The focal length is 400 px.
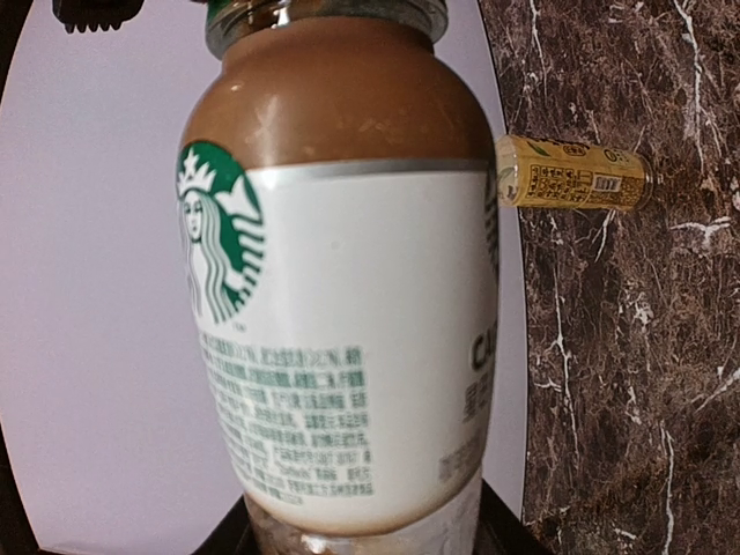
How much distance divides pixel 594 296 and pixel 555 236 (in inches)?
4.29

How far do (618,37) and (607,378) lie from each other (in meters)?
0.389

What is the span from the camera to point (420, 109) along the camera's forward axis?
0.040 meters

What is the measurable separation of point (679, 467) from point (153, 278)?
70.2cm

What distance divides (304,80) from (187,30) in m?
0.725

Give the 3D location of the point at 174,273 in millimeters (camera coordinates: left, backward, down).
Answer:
(276, -543, -8)

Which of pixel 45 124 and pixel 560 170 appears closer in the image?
pixel 560 170

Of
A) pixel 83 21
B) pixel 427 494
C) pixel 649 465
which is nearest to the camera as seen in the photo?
pixel 427 494

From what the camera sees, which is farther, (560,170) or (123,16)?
(560,170)

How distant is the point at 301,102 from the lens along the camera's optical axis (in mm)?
38

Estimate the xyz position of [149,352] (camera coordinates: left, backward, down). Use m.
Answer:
(0.317, -0.533, 0.110)

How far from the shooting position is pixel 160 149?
21.42 inches

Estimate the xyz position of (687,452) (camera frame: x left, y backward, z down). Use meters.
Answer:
(-0.314, -0.264, 0.166)

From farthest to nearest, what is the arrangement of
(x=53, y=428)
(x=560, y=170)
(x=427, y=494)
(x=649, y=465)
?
1. (x=53, y=428)
2. (x=649, y=465)
3. (x=560, y=170)
4. (x=427, y=494)

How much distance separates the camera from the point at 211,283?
0.139 feet

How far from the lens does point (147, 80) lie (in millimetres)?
542

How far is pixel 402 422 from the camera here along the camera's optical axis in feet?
0.142

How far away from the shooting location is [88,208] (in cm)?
52.1

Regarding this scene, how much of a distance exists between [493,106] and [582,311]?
38.2 cm

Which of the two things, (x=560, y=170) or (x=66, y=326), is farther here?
(x=66, y=326)

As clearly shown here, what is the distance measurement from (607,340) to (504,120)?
40.1cm

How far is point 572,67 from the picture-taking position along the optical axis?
1.313 feet

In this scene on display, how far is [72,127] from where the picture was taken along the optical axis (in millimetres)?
517
